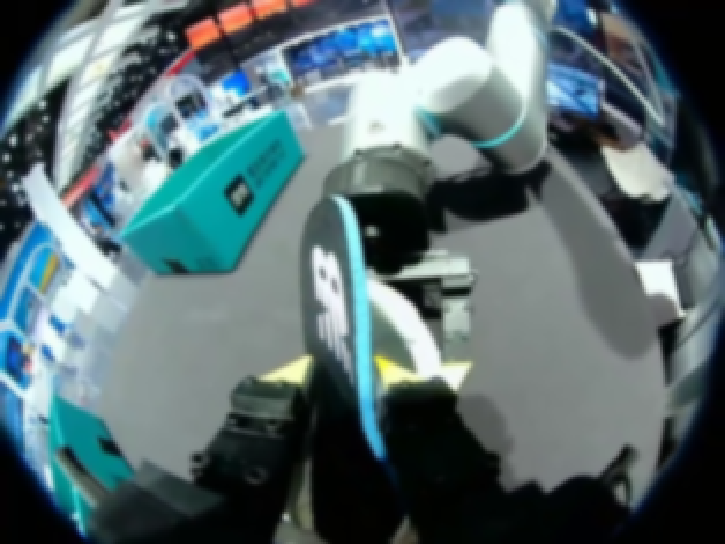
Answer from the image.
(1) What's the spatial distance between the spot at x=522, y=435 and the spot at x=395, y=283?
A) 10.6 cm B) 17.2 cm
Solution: B) 17.2 cm
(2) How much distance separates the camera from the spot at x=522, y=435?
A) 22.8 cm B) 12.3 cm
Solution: B) 12.3 cm
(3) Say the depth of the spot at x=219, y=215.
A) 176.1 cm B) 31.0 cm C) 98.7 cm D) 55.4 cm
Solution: B) 31.0 cm
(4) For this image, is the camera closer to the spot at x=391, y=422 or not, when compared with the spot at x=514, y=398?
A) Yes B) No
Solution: A) Yes
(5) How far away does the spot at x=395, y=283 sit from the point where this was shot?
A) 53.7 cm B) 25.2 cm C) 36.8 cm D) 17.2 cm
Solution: D) 17.2 cm
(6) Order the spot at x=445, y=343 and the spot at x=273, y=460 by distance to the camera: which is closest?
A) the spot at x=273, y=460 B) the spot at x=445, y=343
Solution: A) the spot at x=273, y=460
